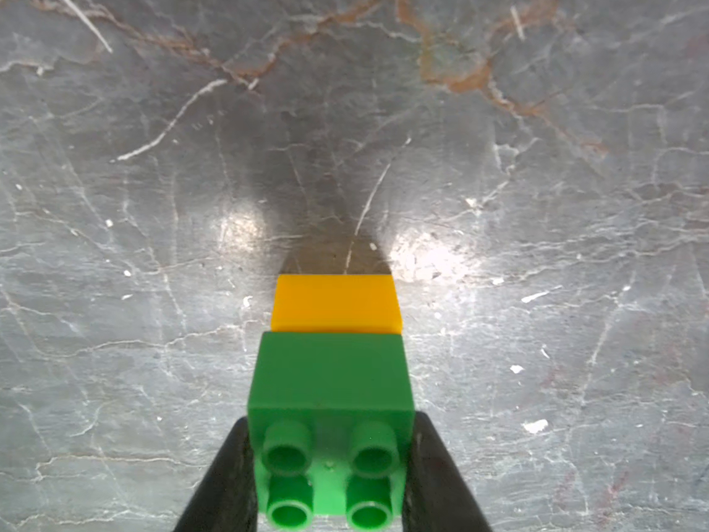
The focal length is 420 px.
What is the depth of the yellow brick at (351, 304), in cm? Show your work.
Actual span: about 3.0 cm
Edge pixels: (274, 304), (399, 304)
Span in the image = 399 - 274 = 125 px
Distance = focal length * actual span / span in the image = 420 * 3.0 / 125 = 10.1 cm
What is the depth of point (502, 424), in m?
0.140
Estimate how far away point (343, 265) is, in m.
0.113
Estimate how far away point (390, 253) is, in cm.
11.1
